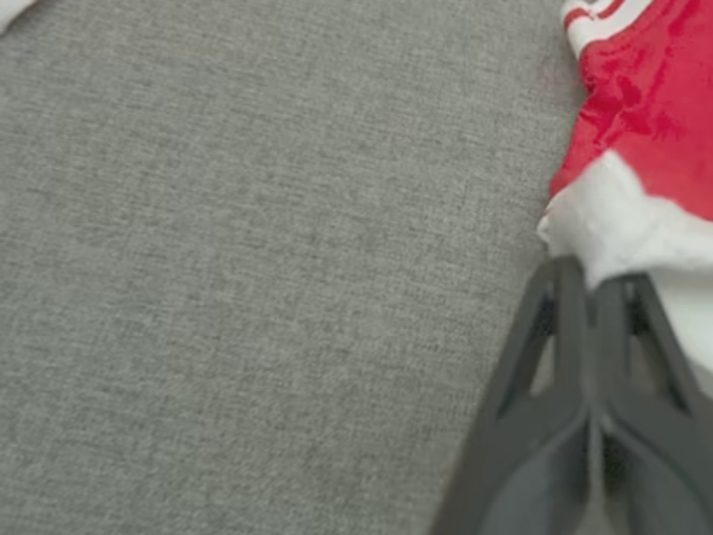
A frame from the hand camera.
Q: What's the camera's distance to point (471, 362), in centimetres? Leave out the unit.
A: 19.6
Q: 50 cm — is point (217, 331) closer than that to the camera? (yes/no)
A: Yes
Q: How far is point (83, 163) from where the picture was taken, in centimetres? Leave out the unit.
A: 22.2
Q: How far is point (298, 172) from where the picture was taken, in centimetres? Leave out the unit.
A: 22.1
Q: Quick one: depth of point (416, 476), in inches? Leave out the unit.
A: 7.3
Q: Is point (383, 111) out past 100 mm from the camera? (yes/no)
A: Yes
